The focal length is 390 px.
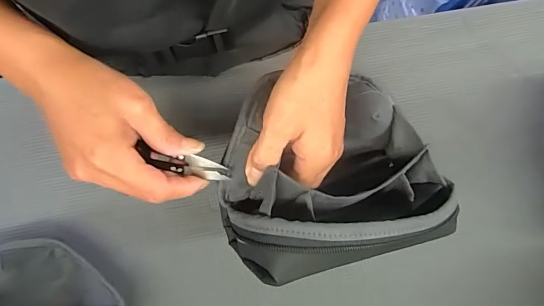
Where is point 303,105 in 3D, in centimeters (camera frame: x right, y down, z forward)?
(1.9, -2.9, 24.0)

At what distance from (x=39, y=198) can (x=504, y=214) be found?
1.869ft

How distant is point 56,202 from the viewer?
20.96 inches

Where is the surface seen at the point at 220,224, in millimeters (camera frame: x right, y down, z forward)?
(-72, 99, 545)

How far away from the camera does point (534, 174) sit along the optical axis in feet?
1.334

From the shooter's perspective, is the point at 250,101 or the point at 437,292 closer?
the point at 250,101

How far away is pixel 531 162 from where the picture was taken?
0.408 m

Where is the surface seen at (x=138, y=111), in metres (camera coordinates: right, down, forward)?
(-0.084, -0.026, 0.246)

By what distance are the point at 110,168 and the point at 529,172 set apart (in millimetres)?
406

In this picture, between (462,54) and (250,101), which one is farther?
(462,54)

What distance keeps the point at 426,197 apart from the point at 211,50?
0.214 metres

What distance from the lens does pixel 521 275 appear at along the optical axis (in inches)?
16.12

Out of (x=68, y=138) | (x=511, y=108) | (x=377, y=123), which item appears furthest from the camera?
(x=511, y=108)

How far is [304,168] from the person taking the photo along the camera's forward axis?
10.31 inches

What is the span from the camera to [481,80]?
1.359 feet

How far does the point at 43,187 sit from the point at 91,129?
0.366 m

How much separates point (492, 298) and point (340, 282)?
0.590 feet

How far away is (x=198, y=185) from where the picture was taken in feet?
0.887

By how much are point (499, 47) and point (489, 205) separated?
172 millimetres

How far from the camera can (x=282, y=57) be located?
410 millimetres

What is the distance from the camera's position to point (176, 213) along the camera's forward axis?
0.528 meters

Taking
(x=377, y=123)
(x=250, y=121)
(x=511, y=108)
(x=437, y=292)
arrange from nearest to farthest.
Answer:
(x=250, y=121) < (x=377, y=123) < (x=511, y=108) < (x=437, y=292)

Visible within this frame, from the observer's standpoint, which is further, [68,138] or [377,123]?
[377,123]
